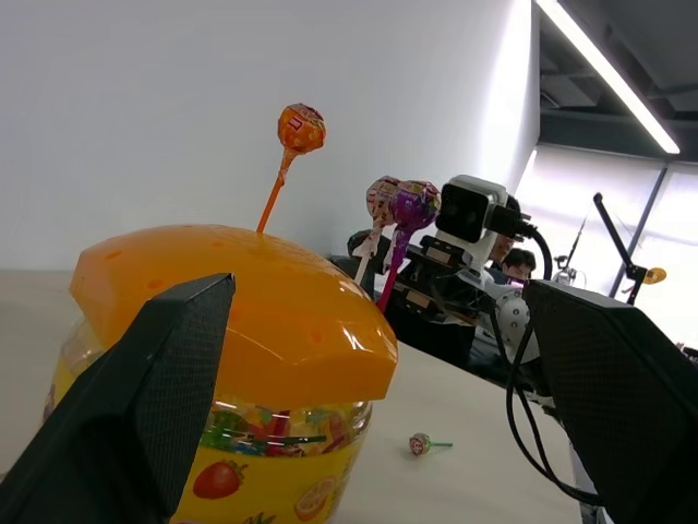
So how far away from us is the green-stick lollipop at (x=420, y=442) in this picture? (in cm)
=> approx. 50.1 cm
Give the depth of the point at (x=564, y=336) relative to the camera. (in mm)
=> approx. 85 mm
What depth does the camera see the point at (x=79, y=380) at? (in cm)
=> approx. 6.1 cm
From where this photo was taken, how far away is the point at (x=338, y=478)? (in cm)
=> approx. 17.8 cm
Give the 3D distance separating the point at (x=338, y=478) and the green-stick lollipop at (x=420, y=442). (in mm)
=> approx. 355 mm
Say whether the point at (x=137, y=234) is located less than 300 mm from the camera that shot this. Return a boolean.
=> true
